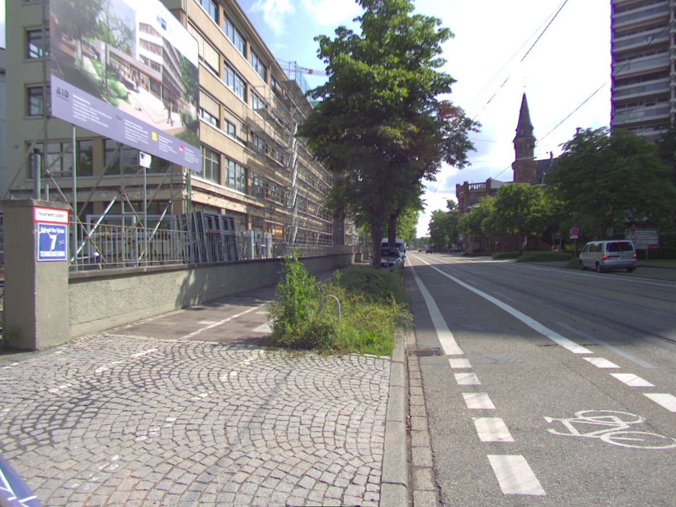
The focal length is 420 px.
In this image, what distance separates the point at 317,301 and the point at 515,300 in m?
6.65

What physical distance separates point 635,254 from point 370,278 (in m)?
21.9

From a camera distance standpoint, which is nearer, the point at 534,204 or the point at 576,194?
the point at 576,194

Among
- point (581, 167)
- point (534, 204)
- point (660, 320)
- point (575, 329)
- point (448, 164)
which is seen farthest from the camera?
point (534, 204)

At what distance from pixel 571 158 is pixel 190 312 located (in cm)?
3487

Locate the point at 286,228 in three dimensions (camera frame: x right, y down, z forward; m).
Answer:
(-5.49, -2.52, 44.30)

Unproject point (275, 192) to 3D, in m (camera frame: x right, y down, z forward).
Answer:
(-6.16, -5.87, 41.18)

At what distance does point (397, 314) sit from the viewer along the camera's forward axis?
7635 mm

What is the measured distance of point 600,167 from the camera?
32.2 meters

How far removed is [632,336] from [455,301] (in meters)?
5.19

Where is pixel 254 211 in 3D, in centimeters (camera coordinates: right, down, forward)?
(-801, -393, 3987)

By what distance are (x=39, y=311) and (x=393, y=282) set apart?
730 cm

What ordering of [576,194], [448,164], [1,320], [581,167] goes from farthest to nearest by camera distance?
[576,194], [581,167], [448,164], [1,320]

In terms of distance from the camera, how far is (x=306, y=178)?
61.7 m

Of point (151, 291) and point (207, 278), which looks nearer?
point (151, 291)

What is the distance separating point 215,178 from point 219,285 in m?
23.4

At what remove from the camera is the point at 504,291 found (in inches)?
555

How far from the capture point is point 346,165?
16.6 metres

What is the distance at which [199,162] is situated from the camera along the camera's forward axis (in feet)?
37.1

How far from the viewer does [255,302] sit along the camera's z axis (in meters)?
10.6

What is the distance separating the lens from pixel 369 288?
10759 mm

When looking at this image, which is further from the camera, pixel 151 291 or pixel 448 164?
pixel 448 164

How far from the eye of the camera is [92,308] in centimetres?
658
